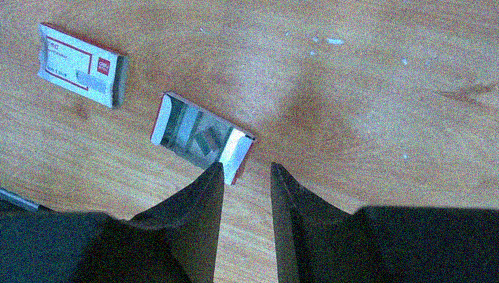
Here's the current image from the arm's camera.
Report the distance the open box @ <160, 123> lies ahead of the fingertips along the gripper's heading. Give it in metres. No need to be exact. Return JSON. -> {"estimate_m": 0.04}
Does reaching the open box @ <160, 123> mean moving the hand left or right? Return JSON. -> {"estimate": "left"}
